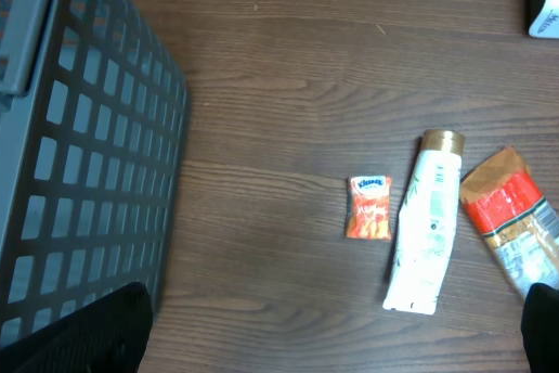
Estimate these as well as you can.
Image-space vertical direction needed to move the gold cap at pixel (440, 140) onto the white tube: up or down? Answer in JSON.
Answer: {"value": "down"}
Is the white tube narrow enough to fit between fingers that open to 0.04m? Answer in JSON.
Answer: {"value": false}
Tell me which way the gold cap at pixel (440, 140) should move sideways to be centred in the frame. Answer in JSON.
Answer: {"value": "left"}
